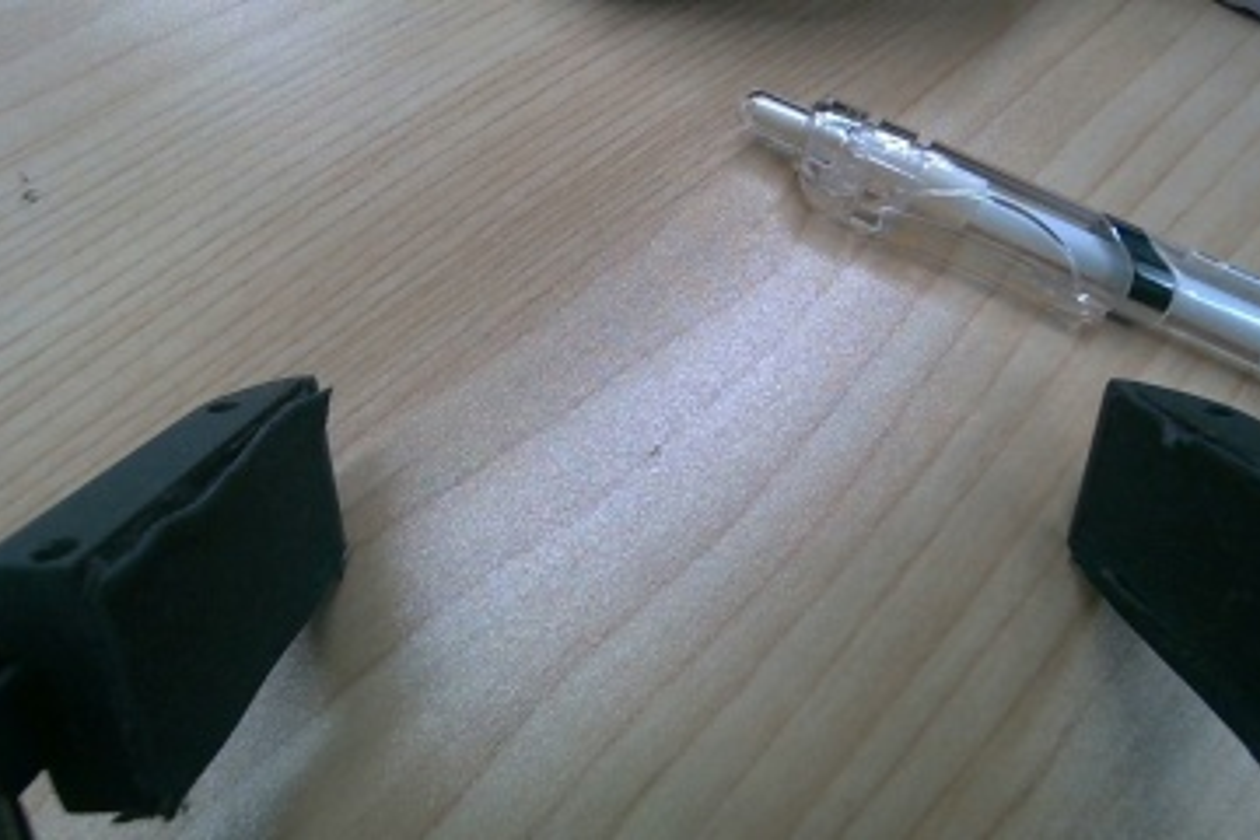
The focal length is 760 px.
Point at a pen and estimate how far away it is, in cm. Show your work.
Pixel: (897, 183)
Edge pixels: (1055, 309), (1095, 212)
Size in the image = sqrt((1095 - 1055)^2 + (309 - 212)^2) = 105 px
Physical size ≈ 1.4 cm
Distance from the camera = focal length * physical size / size in the image = 760 * 1.4 / 105 = 10.1 cm
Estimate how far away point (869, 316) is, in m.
0.109
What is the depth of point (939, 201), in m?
0.109
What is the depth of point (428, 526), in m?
0.096
